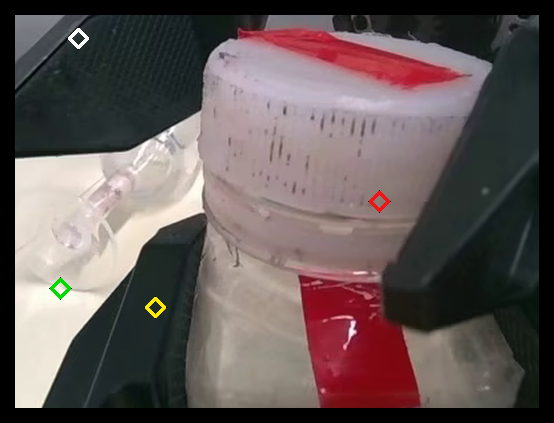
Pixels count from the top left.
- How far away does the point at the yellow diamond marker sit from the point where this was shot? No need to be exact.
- I'd say 66 mm.
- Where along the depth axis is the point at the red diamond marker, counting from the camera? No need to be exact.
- I'd say 59 mm.
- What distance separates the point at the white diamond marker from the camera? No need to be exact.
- Around 80 mm.
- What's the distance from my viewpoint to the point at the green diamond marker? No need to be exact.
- About 307 mm.
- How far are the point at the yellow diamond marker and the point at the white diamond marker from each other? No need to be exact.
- About 44 mm.
